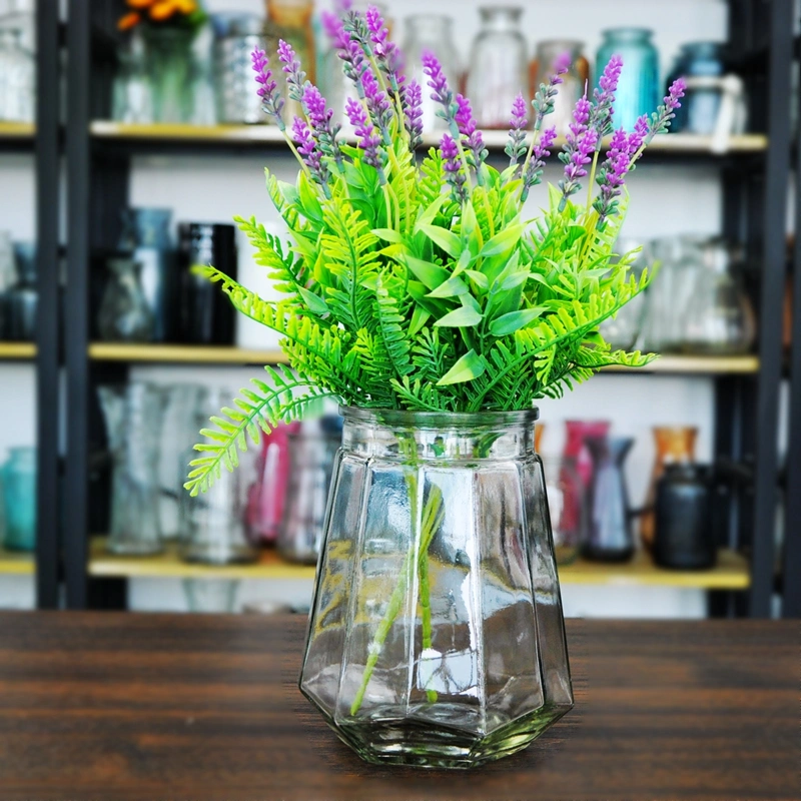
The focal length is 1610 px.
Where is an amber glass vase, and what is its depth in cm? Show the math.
Location: (666, 455)
Endpoints: (643, 544), (680, 426)
Size in pixels = √((680 - 643)² + (544 - 426)²) = 124 px
Real size ≈ 21.6 cm
Distance from the camera = focal length × real size / size in pixels = 1610 × 21.6 / 124 = 280.5 cm
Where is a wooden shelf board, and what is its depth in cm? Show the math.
Location: (430, 140)
Endpoints: (89, 130), (765, 145)
Size in pixels = √((765 - 89)² + (145 - 130)²) = 676 px
Real size ≈ 113.0 cm
Distance from the camera = focal length × real size / size in pixels = 1610 × 113.0 / 676 = 269.1 cm
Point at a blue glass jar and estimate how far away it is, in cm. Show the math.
Location: (632, 73)
Endpoints: (627, 28), (633, 128)
Size in pixels = √((633 - 627)² + (128 - 28)²) = 100 px
Real size ≈ 16.7 cm
Distance from the camera = focal length × real size / size in pixels = 1610 × 16.7 / 100 = 268.9 cm
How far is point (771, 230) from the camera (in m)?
2.67
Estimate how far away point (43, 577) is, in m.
2.72
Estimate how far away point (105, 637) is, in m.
1.65
